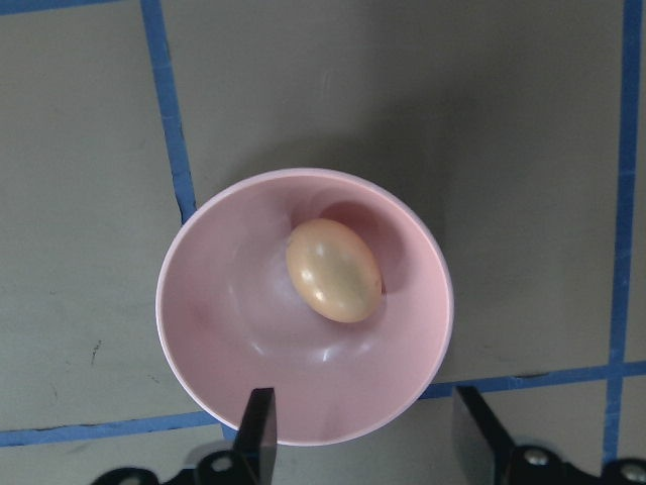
3D dist the tan egg near (333, 271) to the small pink bowl near (177, 304): 3.0 inches
width across the tan egg near (333, 271): 2.2 inches
the small pink bowl near (177, 304) z distance from camera: 8.7 inches
